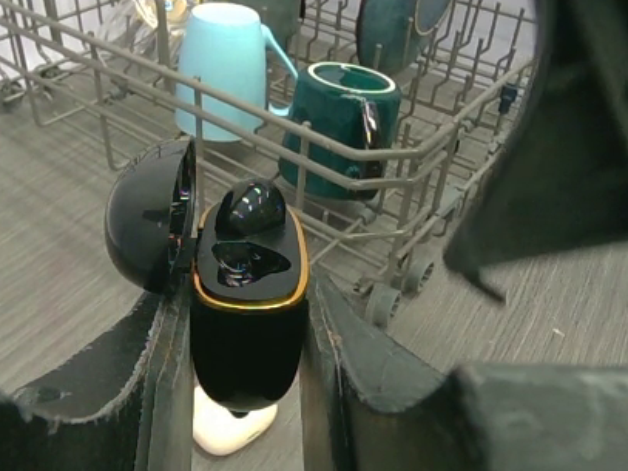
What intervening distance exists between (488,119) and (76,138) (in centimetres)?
44.2

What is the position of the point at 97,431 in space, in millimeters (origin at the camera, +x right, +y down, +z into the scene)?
(-18, 17, 51)

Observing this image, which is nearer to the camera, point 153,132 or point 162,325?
point 162,325

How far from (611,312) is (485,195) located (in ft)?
0.96

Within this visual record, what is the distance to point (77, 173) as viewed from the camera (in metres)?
0.54

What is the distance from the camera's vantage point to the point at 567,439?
0.109 feet

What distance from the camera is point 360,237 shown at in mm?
472

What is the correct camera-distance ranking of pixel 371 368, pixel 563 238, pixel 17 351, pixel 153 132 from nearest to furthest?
pixel 371 368, pixel 563 238, pixel 17 351, pixel 153 132

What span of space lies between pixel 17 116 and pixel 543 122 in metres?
0.56

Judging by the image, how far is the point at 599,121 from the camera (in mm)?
215

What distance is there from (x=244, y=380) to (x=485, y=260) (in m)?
0.15

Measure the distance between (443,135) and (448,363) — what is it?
0.16 m

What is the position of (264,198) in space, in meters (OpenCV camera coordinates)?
(-0.011, -0.008, 0.129)

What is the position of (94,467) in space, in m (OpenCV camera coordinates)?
(-0.018, 0.019, 0.050)

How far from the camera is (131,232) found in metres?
0.10

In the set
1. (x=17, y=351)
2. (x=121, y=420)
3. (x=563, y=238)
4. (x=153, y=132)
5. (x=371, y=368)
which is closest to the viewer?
(x=121, y=420)

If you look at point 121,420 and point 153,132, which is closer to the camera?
point 121,420

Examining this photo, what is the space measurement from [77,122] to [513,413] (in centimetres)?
64.6

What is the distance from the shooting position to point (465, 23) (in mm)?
738

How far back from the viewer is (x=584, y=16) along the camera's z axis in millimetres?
198

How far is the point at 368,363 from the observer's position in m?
0.09

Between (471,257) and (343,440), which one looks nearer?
(343,440)

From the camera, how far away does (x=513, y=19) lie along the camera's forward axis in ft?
2.39
